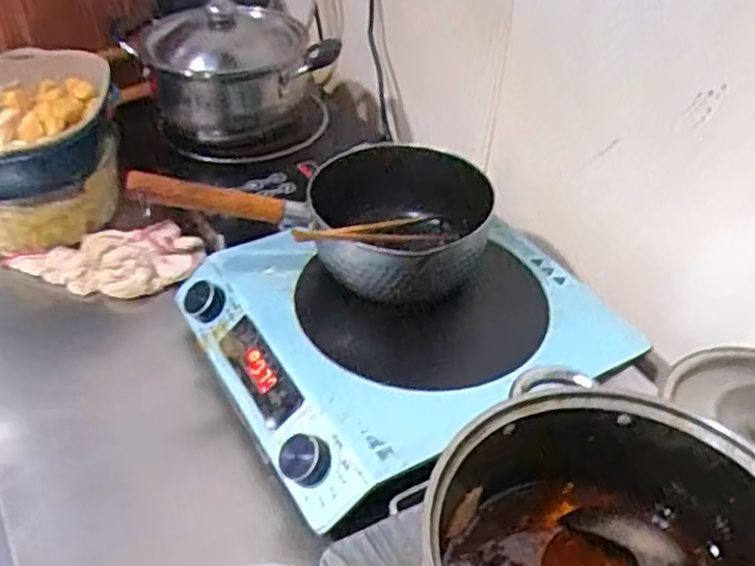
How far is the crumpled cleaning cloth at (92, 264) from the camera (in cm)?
83.6
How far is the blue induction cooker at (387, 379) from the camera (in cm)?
69.3
